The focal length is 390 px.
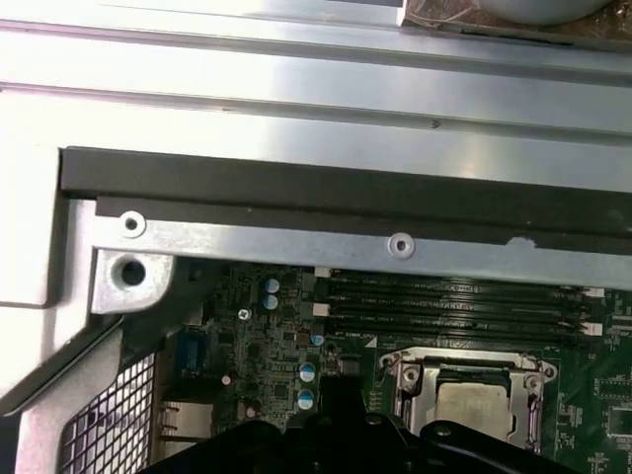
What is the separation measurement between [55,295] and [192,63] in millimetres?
215

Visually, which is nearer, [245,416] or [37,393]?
[37,393]

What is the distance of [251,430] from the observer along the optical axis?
10.9cm

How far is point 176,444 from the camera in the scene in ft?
0.620

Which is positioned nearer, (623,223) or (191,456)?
(623,223)

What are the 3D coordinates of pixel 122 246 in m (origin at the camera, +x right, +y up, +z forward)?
(-0.035, -0.001, 0.072)

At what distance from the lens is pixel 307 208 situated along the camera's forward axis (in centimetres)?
7.2

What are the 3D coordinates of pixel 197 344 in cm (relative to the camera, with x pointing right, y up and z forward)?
(-6.3, -5.6, 21.4)

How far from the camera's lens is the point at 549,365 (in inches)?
8.74

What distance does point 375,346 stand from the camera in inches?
8.69

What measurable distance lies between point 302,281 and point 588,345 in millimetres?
160

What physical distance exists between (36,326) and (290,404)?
0.553 feet

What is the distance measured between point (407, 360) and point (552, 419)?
0.091 metres

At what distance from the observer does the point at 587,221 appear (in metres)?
0.073

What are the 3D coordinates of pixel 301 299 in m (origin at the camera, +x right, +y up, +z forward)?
(-0.007, -0.033, 0.220)

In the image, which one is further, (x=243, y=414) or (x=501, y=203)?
(x=243, y=414)

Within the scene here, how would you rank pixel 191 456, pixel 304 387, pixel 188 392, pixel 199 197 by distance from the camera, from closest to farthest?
1. pixel 199 197
2. pixel 191 456
3. pixel 188 392
4. pixel 304 387

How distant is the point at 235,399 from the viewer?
217 mm

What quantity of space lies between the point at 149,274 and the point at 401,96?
0.222m

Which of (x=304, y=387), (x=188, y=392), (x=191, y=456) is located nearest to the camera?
(x=191, y=456)

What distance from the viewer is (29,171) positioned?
71mm

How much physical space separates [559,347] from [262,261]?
0.724 feet

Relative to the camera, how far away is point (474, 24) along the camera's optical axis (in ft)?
0.801
